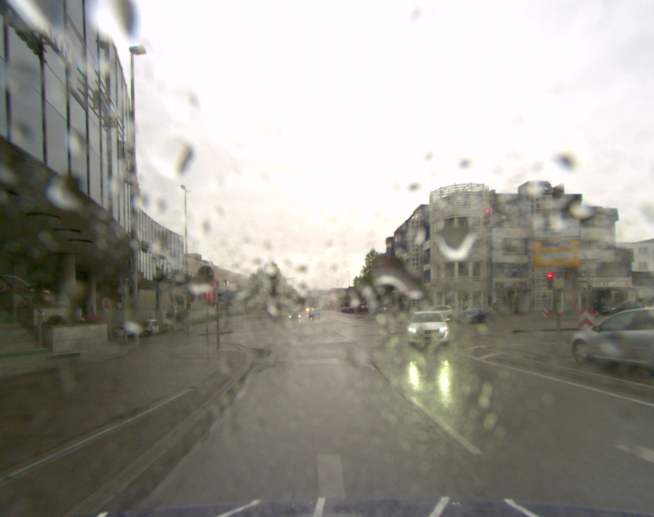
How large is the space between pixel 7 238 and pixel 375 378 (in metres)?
18.0

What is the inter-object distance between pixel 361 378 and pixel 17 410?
6600 mm

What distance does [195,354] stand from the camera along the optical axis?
48.9 feet

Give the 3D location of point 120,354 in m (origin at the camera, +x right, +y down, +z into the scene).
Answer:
(-6.96, 3.24, 11.87)

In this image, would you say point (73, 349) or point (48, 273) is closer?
point (73, 349)

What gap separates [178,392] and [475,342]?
12022 millimetres

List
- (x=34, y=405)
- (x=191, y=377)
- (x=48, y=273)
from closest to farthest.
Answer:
(x=34, y=405), (x=191, y=377), (x=48, y=273)

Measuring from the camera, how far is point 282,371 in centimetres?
1060

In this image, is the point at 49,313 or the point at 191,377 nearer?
the point at 191,377

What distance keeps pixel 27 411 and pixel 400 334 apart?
16566mm

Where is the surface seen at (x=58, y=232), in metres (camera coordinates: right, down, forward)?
(-10.96, -1.00, 15.11)

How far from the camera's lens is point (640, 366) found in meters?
7.46

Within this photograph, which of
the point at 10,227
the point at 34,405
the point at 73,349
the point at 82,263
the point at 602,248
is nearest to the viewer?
the point at 34,405

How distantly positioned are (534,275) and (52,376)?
59010mm

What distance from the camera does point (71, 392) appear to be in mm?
7180

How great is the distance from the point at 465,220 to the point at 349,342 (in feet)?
135

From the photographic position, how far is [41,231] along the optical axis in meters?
15.1

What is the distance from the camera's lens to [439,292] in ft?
182

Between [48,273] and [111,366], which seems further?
[48,273]

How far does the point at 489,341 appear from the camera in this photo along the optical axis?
14980 mm

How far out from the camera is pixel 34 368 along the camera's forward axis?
887 centimetres

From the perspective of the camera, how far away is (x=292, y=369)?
34.9 feet

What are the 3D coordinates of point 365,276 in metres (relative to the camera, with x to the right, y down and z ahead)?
(8.14, 3.97, 76.41)
